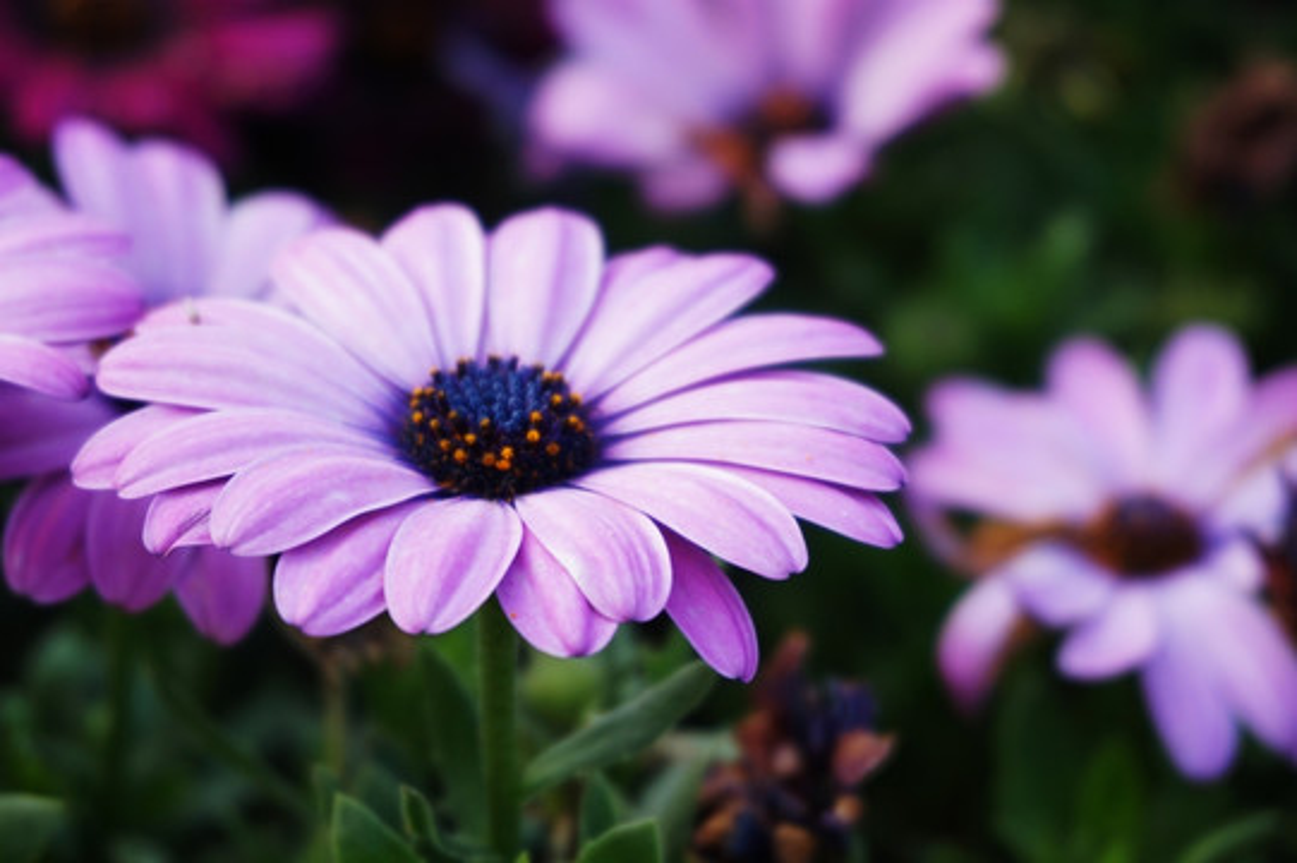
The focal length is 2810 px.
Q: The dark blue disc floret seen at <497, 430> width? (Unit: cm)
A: 1.4
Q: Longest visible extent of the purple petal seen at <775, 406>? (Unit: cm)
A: 2.2
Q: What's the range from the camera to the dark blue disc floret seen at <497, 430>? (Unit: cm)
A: 21.2
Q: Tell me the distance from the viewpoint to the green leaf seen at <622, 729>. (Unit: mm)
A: 209
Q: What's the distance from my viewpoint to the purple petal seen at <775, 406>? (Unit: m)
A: 0.208
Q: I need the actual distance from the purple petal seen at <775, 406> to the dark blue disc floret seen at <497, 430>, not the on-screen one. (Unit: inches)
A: 0.8
